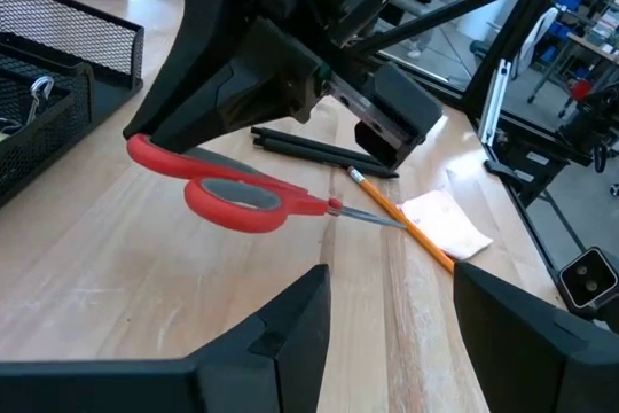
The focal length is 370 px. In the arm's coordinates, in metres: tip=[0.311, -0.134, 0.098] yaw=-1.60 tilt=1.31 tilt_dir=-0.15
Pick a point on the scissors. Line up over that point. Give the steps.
Scissors: pixel (243, 200)
Going straight down, the gripper lands: below the image
Error right in the image ≈ -0.048 m
Error up in the image ≈ 0.037 m
Image right, in the arm's axes = (cos(yaw), sin(yaw)) = (cos(-1.60), sin(-1.60)) = (-0.029, -1.000)
Image up, in the arm's axes = (-sin(yaw), cos(yaw)) = (1.000, -0.029)
Move = error right × image right + error up × image up = -0.048 × (-0.029, -1.000) + 0.037 × (1.000, -0.029) = (0.038, 0.047) m
Target = tip + move = (0.311, -0.134) + (0.038, 0.047) = (0.349, -0.087) m
Length of the move = √(0.038² + 0.047²) = 0.060 m
Lined up to begin with (within 0.02 m)? 0.060 ≥ 0.02, so no
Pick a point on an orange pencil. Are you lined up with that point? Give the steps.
Orange pencil: pixel (370, 189)
Going straight down, the gripper lands: below the image
Error right in the image ≈ 0.046 m
Error up in the image ≈ 0.201 m
Image right, in the arm's axes = (cos(yaw), sin(yaw)) = (cos(-1.60), sin(-1.60)) = (-0.029, -1.000)
Image up, in the arm's axes = (-sin(yaw), cos(yaw)) = (1.000, -0.029)
Move = error right × image right + error up × image up = 0.046 × (-0.029, -1.000) + 0.201 × (1.000, -0.029) = (0.200, -0.052) m
Target = tip + move = (0.311, -0.134) + (0.200, -0.052) = (0.511, -0.186) m
Length of the move = √(0.200² + (-0.052)²) = 0.207 m
Lined up (within 0.02 m)? 0.207 ≥ 0.02, so no
